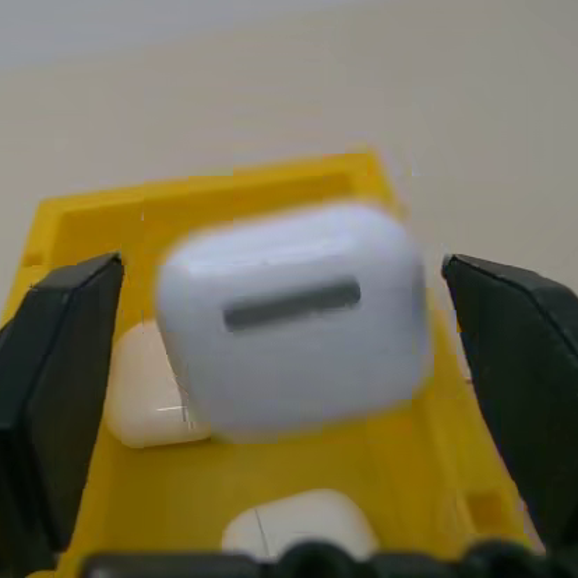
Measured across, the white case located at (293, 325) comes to 4.4 cm.
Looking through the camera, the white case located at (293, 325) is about 8.9 cm away.
